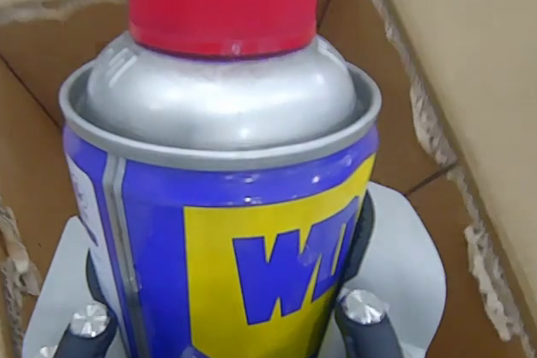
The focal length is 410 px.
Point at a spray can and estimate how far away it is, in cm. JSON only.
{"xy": [221, 134], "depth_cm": 6.5}
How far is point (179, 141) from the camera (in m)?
0.066
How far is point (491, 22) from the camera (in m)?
0.205
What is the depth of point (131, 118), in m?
0.069
